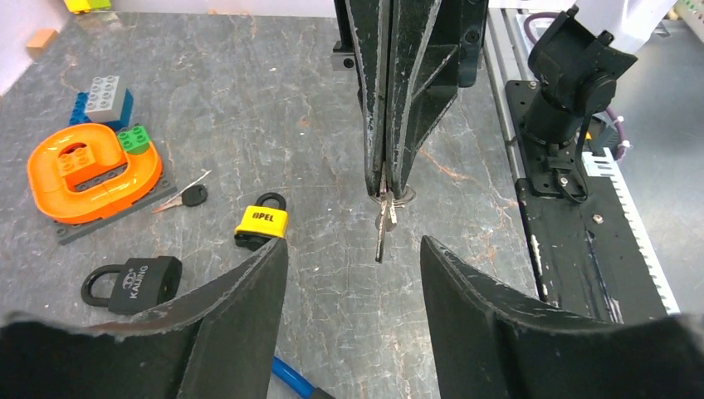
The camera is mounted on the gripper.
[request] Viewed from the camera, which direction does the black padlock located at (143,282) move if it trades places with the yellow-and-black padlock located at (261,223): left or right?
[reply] Right.
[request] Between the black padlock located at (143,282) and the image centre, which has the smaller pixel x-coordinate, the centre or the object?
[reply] The object.
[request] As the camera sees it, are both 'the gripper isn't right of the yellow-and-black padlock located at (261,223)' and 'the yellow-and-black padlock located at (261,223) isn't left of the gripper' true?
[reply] No.
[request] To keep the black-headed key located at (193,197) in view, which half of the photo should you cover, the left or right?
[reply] Right.
